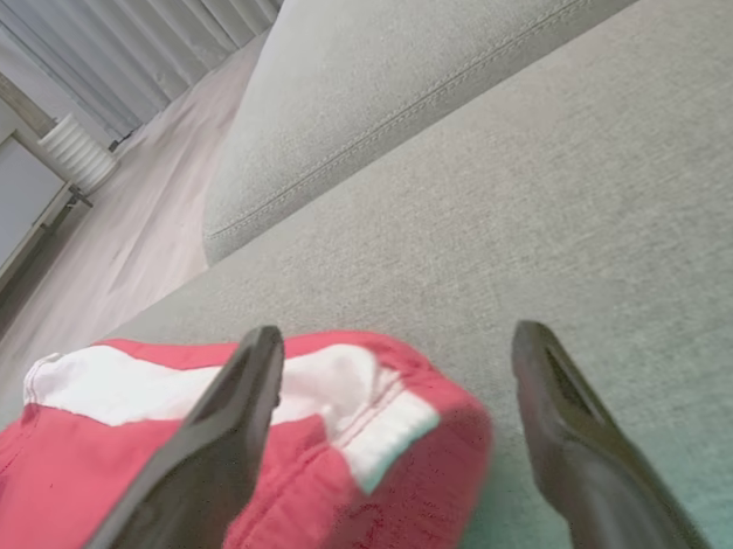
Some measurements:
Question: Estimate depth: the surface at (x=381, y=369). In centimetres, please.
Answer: Looks like 13.2 centimetres.

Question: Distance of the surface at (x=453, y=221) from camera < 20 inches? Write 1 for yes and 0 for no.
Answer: 1

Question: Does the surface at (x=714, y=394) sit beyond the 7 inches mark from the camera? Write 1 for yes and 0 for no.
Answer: 0

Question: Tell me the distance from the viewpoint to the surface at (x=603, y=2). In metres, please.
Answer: The surface at (x=603, y=2) sits about 0.408 metres away.

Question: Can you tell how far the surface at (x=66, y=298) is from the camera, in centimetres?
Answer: It's roughly 209.6 centimetres from the lens.

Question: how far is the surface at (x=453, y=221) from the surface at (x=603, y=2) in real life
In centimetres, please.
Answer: About 29.0 centimetres.

